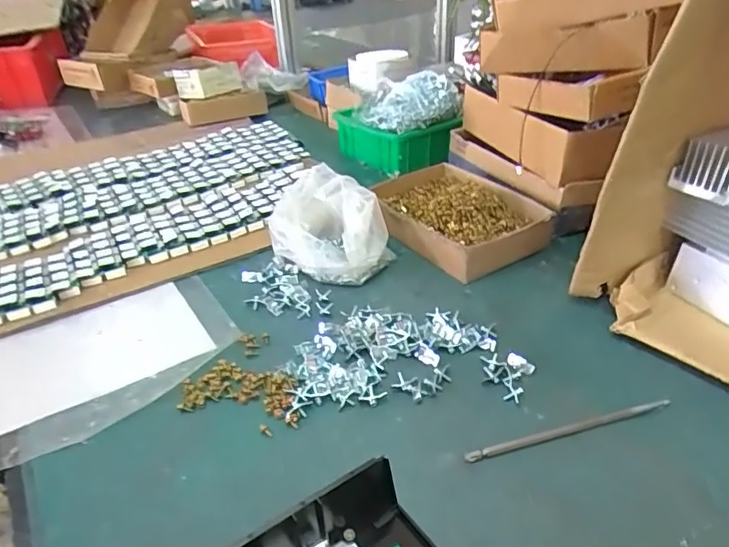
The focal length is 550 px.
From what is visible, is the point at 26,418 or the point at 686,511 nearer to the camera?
the point at 686,511

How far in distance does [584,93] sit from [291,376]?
0.436m

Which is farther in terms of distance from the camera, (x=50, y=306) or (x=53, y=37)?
(x=53, y=37)

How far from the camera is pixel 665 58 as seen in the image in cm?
44.1

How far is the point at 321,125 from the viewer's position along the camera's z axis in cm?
107.4

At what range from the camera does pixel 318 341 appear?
548 mm

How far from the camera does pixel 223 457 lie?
1.439 ft

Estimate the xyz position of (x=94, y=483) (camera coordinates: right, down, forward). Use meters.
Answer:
(-0.212, 0.165, 0.419)

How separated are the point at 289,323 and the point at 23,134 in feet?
2.923

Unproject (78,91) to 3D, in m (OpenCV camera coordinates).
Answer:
(-0.677, -0.429, 1.297)

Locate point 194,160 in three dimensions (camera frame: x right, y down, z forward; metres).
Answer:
(-0.286, -0.190, 0.922)

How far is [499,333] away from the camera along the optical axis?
552mm

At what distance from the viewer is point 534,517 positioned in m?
0.381

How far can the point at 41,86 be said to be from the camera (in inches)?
52.05

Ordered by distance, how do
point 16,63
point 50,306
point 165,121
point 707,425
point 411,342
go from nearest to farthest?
1. point 707,425
2. point 411,342
3. point 50,306
4. point 165,121
5. point 16,63

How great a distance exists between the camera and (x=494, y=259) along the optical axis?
638mm

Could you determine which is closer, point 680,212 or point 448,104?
point 680,212

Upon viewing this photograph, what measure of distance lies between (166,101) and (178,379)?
0.880 metres

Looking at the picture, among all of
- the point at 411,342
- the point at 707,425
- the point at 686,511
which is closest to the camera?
the point at 686,511

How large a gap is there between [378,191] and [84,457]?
1.604 feet

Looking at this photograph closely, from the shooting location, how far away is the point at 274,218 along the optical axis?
2.212 feet

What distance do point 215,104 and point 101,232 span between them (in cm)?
49.1

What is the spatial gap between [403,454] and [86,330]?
376mm
